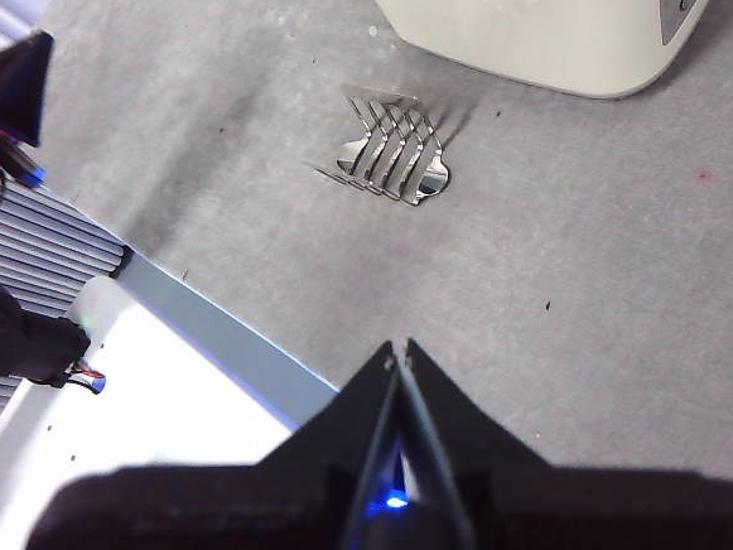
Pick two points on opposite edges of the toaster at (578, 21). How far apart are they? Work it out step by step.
Actual size ≈ 23.2 cm
Opposite edges: (389, 21), (698, 21)
Size in pixels = 698 - 389 = 309 px
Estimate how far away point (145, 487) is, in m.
0.055
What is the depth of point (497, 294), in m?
0.415
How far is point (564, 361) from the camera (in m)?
0.380
